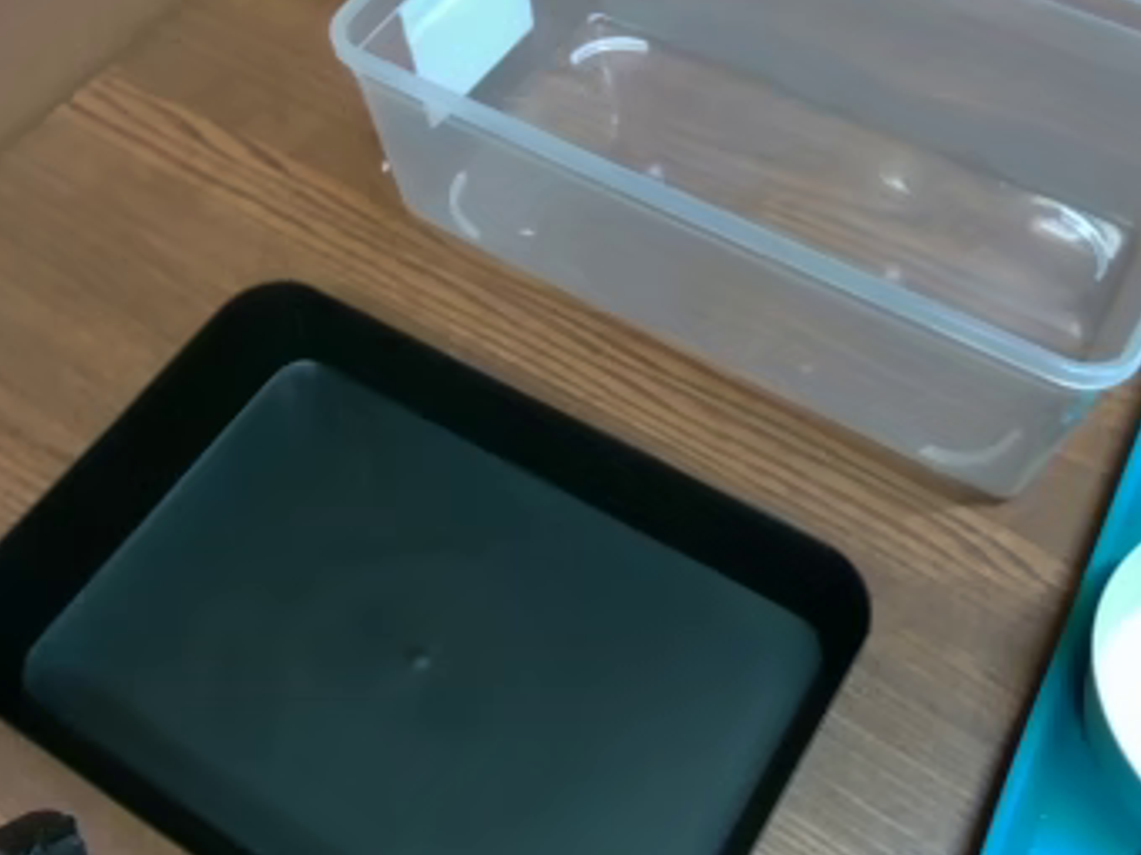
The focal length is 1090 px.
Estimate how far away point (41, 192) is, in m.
0.509
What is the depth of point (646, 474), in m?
0.395
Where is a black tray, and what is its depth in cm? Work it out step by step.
Position in the image: (434, 655)
Opposite edges: (55, 485), (745, 852)
Size in pixels = sqrt((745 - 55)**2 + (852 - 485)**2) = 782 px
Physical size ~ 27.2 cm
Distance from the camera = focal length * physical size / size in pixels = 1090 * 27.2 / 782 = 37.9 cm
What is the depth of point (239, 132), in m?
0.525
